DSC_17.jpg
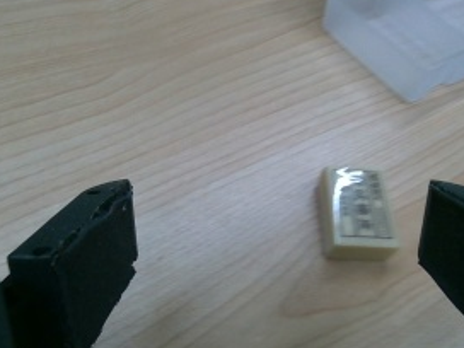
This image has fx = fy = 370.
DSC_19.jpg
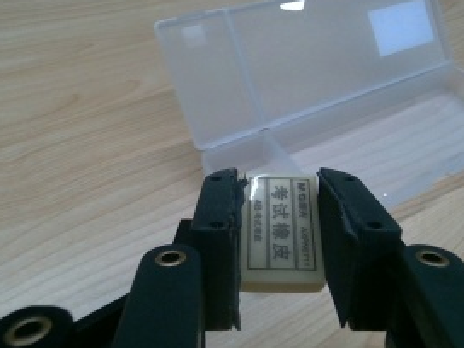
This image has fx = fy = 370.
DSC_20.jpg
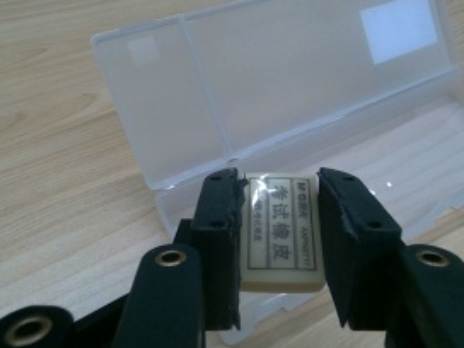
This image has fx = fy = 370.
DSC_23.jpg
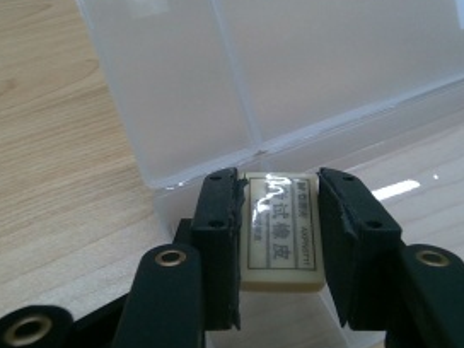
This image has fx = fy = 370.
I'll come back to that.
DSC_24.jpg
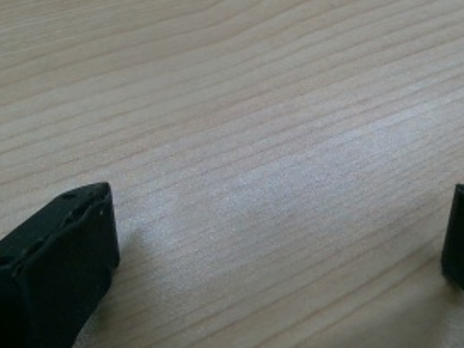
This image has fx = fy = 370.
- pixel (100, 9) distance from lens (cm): 14.8
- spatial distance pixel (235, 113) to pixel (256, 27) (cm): 4.1
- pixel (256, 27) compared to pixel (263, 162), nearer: pixel (263, 162)
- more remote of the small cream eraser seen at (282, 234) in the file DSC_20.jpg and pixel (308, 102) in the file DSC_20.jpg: pixel (308, 102) in the file DSC_20.jpg
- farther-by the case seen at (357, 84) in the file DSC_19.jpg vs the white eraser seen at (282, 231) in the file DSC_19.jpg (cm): 15.4
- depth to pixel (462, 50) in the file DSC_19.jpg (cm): 32.5
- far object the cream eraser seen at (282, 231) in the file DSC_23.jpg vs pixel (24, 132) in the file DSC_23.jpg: pixel (24, 132) in the file DSC_23.jpg
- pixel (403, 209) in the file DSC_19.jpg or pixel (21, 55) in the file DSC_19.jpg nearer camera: pixel (403, 209) in the file DSC_19.jpg
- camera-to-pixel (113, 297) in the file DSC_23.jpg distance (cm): 12.8
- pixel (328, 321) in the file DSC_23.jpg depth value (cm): 12.2
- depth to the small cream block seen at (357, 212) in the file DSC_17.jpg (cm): 12.9
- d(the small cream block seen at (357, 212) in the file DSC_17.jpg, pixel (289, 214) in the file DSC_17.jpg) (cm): 2.5
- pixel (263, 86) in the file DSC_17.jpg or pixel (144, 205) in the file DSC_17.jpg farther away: pixel (263, 86) in the file DSC_17.jpg
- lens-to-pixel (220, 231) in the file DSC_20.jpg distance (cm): 7.6
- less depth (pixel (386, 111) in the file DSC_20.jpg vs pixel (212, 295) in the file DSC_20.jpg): pixel (212, 295) in the file DSC_20.jpg
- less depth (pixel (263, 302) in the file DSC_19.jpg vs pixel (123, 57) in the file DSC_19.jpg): pixel (263, 302) in the file DSC_19.jpg
